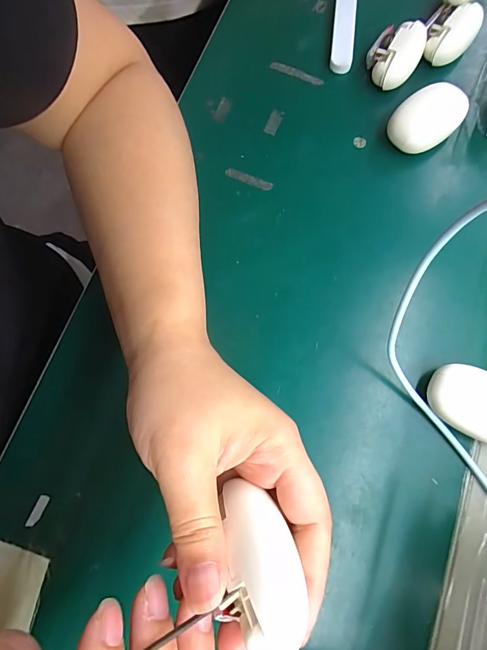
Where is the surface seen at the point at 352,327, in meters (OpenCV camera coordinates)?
(0.081, 0.001, 0.280)

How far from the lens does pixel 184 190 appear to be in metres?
0.233

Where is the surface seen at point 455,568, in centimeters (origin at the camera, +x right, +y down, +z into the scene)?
(13.7, 15.6, 24.6)

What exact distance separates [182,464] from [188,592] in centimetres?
4.4

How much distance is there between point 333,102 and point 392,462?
11.52 inches

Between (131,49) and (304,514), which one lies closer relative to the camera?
(304,514)

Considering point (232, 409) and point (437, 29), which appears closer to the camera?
point (232, 409)

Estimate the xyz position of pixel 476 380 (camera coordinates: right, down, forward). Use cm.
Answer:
(15.4, 3.7, 25.0)

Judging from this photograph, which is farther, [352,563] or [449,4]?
[449,4]

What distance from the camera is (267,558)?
152mm

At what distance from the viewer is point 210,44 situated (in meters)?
0.334

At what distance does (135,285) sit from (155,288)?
1.2 centimetres

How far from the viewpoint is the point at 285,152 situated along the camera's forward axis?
31.1 cm

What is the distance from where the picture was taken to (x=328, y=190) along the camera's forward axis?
30.7cm

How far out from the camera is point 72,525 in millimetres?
256

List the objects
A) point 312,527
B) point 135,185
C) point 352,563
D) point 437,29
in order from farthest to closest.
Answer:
point 437,29, point 352,563, point 135,185, point 312,527

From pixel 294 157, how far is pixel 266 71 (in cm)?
8.9

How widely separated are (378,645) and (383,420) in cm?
13.4

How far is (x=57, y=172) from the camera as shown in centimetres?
112.5

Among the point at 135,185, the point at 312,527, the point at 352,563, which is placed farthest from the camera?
the point at 352,563

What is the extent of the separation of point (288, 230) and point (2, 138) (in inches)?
44.02

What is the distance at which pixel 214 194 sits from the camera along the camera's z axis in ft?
0.999

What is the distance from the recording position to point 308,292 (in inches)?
11.39
